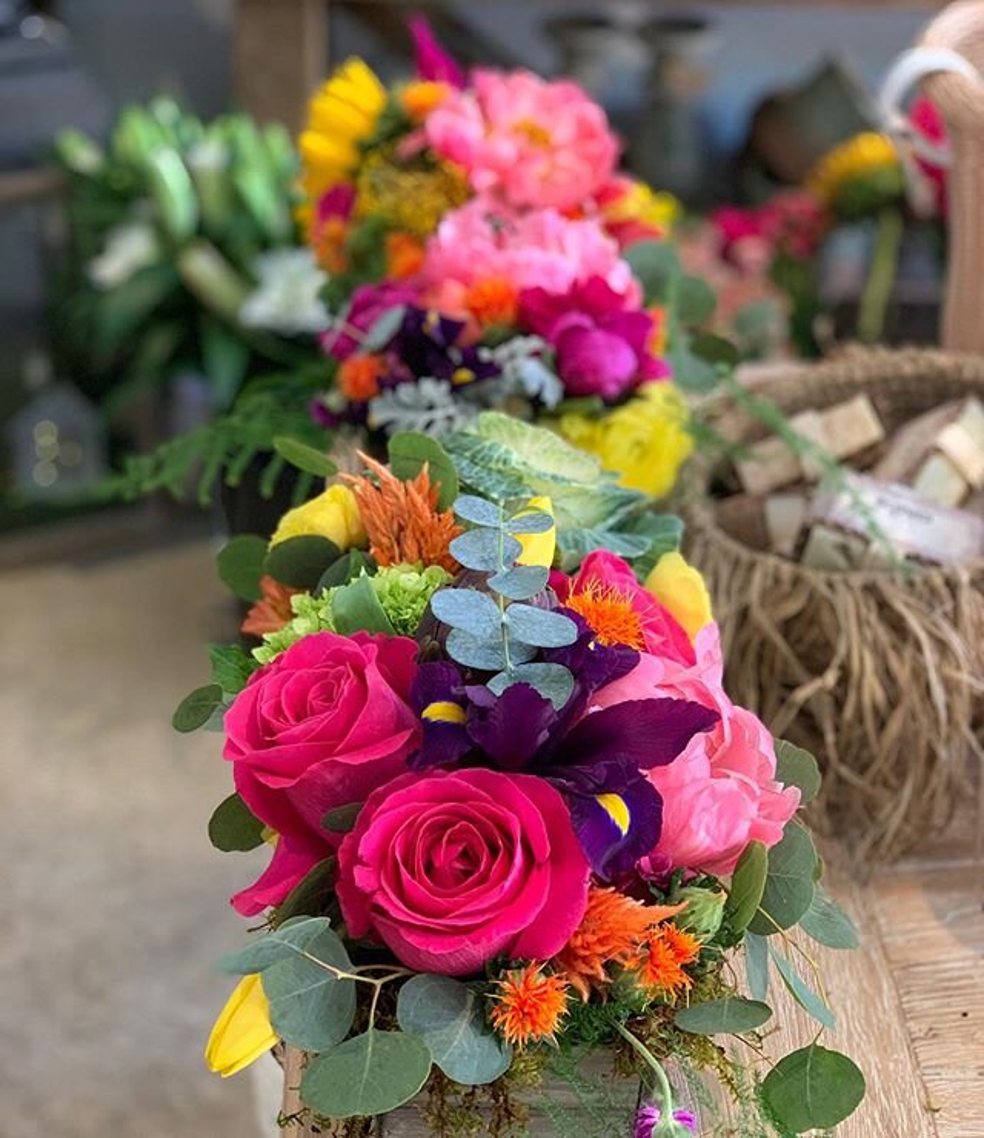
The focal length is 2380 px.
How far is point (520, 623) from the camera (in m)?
0.765
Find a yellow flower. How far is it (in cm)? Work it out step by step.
Position in the image: (339, 125)
Edges: (309, 200), (365, 63)
Size in the image = √((365 − 309)² + (200 − 63)²) = 148 px
Physical size ≈ 7.6 cm
Distance from the camera = focal length × physical size ÷ size in the image = 2380 × 7.6 ÷ 148 = 122.2 cm
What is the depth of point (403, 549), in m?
0.851
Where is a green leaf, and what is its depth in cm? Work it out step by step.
Position in the image: (366, 1075)
Edges: (302, 1097), (429, 1054)
Size in the image = √((429 − 302)² + (1097 − 1054)²) = 134 px
Physical size ≈ 4.0 cm
Distance from the camera = focal length × physical size ÷ size in the image = 2380 × 4.0 ÷ 134 = 71.0 cm
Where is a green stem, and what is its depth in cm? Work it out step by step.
Position in the image: (880, 276)
Edges: (867, 343), (894, 206)
Size in the image = √((894 − 867)² + (343 − 206)²) = 140 px
Physical size ≈ 11.4 cm
Distance from the camera = focal length × physical size ÷ size in the image = 2380 × 11.4 ÷ 140 = 193.8 cm
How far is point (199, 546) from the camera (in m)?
2.251
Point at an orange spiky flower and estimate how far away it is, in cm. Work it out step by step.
Position in the image: (608, 937)
Edges: (568, 977), (684, 901)
Size in the image = √((684 − 568)² + (977 − 901)²) = 139 px
Physical size ≈ 4.3 cm
Distance from the camera = focal length × physical size ÷ size in the image = 2380 × 4.3 ÷ 139 = 73.6 cm
